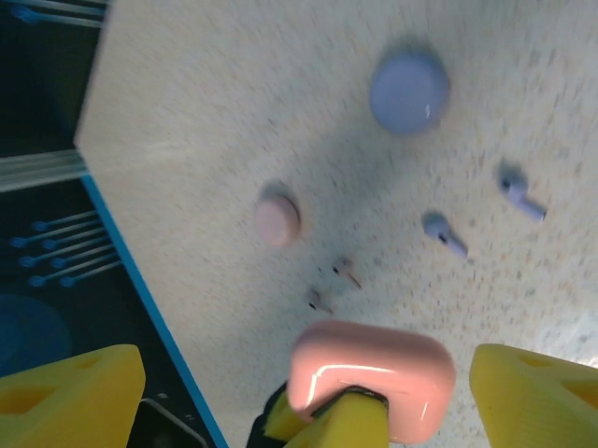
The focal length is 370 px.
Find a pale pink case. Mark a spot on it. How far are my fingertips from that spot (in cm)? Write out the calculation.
Where the fingertips would meet: pixel (305, 363), depth: about 9.3 cm
Pale pink case: pixel (404, 366), depth: about 12.1 cm
Forward = object depth - fingertip depth = 12.1 - 9.3 = 2.8 cm
Right of the fingertips: about 3.3 cm
Down from the fingertips: about 1.1 cm
Total distance = sqrt(forward^2 + right^2 + down^2) = sqrt(2.8^2 + 3.3^2 + 1.1^2) = 4.5 cm
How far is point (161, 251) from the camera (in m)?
0.55
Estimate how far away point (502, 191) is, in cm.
21.9
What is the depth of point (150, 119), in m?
0.46
